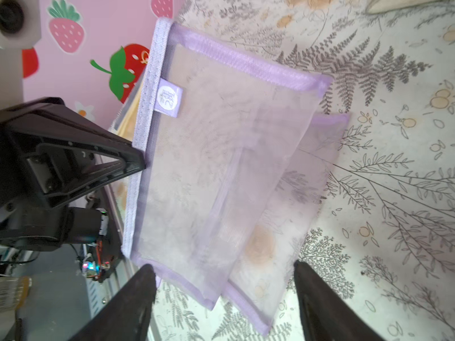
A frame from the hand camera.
the purple pencil pouch seen at (222, 126) observed depth: 13.4 centimetres
jaw alignment to the purple pencil pouch seen at (222, 126): 0.2 centimetres left; 5.2 centimetres up
